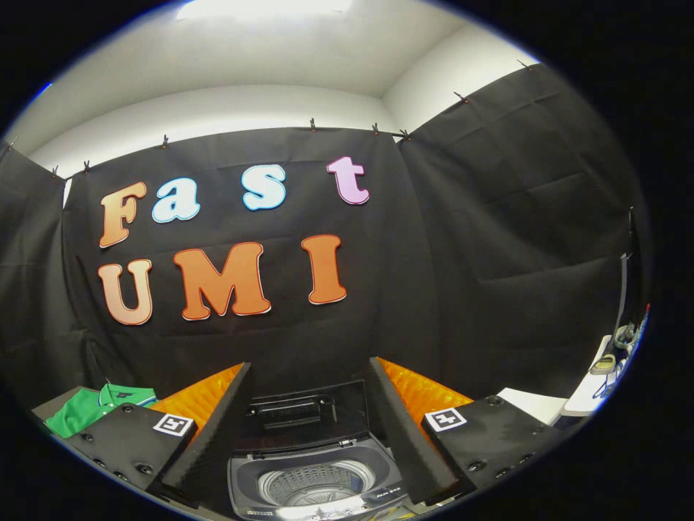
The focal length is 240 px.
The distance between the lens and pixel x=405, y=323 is 105.1 cm.
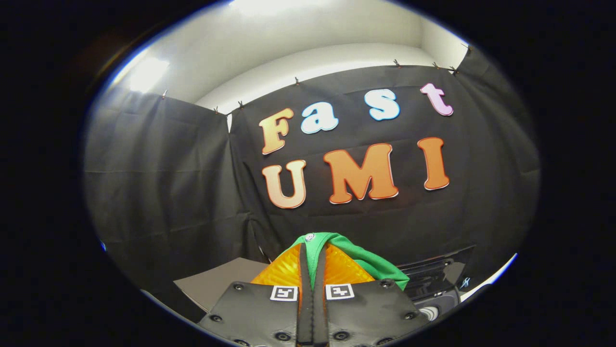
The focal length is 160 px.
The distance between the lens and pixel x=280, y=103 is 105.6 cm.
